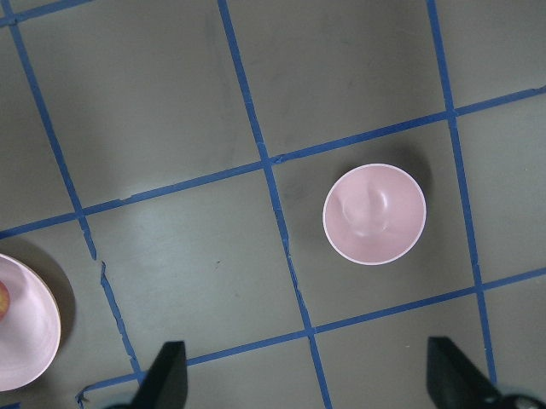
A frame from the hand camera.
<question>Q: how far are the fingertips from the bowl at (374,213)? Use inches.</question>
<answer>14.6</answer>
